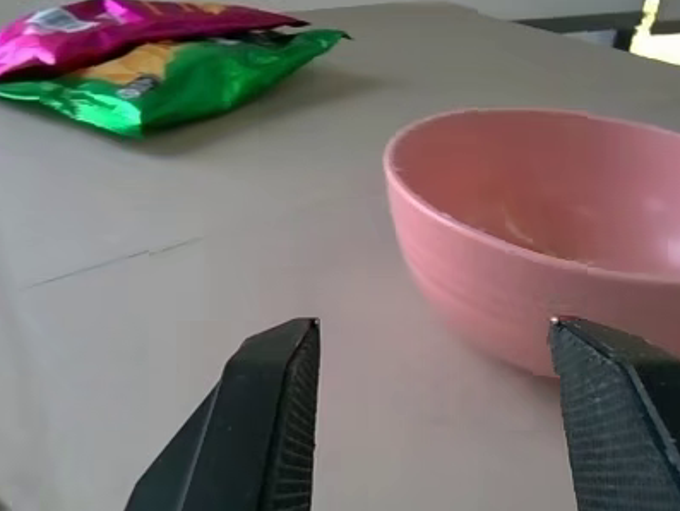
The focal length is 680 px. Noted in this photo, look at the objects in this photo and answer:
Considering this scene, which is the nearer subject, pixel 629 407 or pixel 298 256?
pixel 629 407

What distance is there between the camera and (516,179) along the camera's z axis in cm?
25.2

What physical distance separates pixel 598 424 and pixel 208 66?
0.36 m

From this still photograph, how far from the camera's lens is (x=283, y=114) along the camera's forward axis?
1.368 feet

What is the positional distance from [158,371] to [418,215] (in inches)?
3.50

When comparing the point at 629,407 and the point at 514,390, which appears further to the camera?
the point at 514,390

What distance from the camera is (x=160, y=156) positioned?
0.34 meters

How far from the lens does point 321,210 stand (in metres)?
0.30

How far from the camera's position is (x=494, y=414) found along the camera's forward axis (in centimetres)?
18.7

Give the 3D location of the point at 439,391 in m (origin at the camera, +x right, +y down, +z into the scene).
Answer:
(0.029, 0.040, 0.195)

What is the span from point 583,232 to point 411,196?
0.321 feet

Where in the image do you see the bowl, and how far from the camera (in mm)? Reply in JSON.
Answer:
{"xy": [610, 234], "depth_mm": 249}

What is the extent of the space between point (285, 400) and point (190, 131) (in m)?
0.33

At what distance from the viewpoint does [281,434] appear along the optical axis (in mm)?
67

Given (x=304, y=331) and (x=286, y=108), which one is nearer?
(x=304, y=331)

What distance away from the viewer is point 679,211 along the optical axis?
244 mm

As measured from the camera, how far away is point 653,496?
0.06 meters

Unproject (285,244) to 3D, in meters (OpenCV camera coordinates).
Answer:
(-0.022, -0.004, 0.271)
